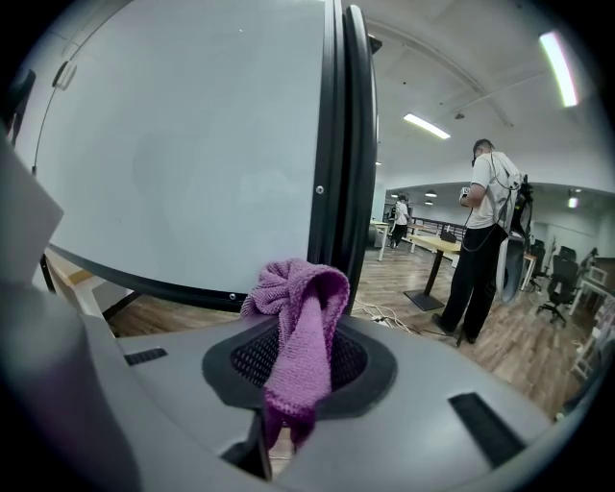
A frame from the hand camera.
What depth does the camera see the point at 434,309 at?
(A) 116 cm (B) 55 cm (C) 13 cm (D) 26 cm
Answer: A
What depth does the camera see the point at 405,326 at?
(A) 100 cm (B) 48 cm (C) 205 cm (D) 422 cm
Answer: A
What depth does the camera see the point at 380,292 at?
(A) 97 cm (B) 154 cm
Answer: B
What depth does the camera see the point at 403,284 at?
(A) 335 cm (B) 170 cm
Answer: B
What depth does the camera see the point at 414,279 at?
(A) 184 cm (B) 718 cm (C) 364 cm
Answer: A
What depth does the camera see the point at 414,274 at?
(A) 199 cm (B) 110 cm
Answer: A
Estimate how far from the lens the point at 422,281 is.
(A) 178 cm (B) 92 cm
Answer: A
